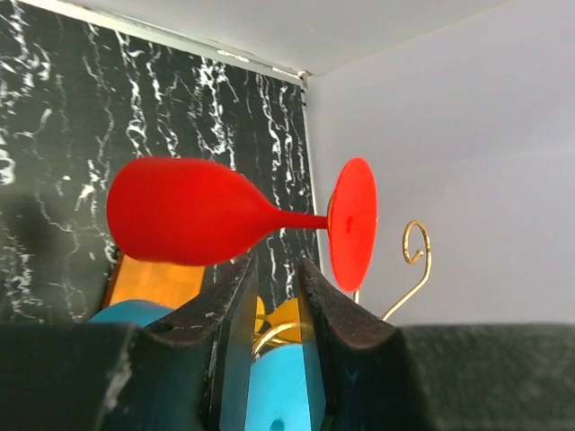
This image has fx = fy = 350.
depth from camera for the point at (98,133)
Its depth is about 43.2 centimetres.

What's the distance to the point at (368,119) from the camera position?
72.1 centimetres or so.

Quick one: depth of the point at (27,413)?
I'd say 2.9 centimetres.

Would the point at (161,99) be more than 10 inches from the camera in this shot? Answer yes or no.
yes

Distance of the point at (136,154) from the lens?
The camera is 46.7 centimetres from the point at (136,154).

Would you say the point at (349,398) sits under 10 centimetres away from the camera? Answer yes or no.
yes

